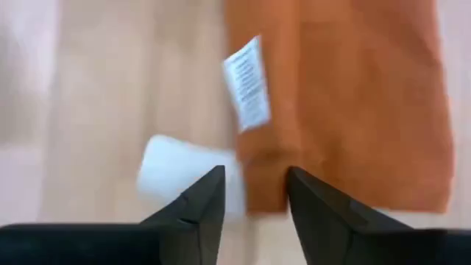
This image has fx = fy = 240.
<question>In an unaltered print of this photo, which half, left or right, should you tell a friend to check for the part of the cloth @ column 357, row 127?</question>
<answer>Right</answer>
<question>Suppose a fan blew on the cloth @ column 357, row 127 from the side that faces the centre of the picture. Which way would it get pushed, right or left?</question>
<answer>Right</answer>
